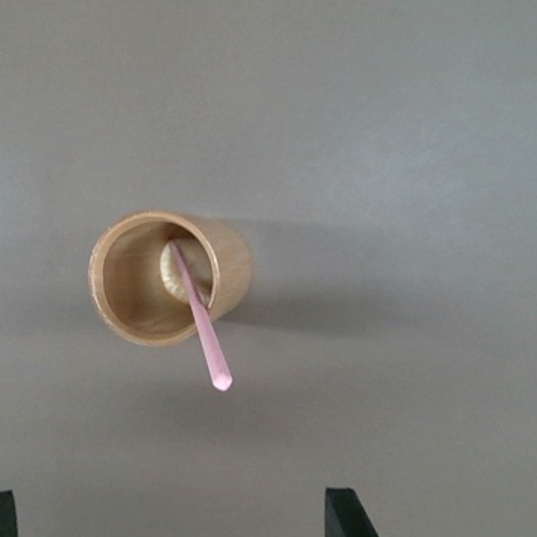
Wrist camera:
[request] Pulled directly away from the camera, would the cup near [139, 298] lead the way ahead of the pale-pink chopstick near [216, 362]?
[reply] yes
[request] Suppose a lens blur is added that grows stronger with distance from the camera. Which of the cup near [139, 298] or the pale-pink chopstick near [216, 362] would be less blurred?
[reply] the pale-pink chopstick
